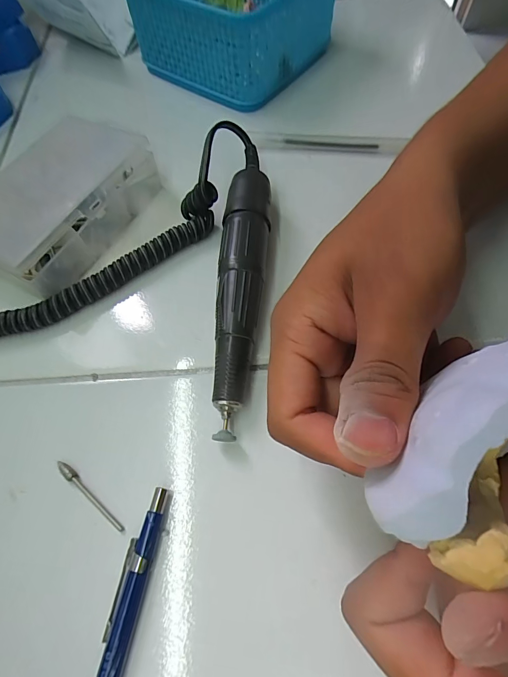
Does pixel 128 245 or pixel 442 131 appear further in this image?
pixel 128 245

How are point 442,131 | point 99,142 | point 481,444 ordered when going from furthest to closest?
1. point 99,142
2. point 442,131
3. point 481,444

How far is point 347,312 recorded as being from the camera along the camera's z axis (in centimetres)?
13.4

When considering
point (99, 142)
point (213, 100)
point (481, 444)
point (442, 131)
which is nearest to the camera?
point (481, 444)

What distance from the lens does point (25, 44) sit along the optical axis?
1.063 ft

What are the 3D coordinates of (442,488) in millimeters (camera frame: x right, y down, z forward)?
(44, 35, 86)

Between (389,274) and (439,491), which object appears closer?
(439,491)

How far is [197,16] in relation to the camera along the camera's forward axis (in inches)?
9.91

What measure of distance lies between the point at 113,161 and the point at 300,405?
199 mm

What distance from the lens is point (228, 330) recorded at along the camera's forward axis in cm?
18.4

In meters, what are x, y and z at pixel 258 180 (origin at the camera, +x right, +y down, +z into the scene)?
(0.003, -0.096, 0.223)

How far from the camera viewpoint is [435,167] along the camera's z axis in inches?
5.83

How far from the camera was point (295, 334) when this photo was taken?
0.13 metres

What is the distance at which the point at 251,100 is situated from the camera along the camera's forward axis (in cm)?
28.3

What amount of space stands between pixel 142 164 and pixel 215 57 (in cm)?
10.6

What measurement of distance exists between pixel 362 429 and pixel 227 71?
0.929 feet

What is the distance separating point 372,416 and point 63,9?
0.40 meters

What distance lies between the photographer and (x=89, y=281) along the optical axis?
0.699 ft

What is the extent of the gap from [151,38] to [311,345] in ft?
1.01

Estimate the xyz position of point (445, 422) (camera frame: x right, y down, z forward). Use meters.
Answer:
(0.049, 0.022, 0.094)

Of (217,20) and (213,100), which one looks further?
(213,100)

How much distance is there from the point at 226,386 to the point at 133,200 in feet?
0.49

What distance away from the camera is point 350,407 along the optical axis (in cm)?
11.2
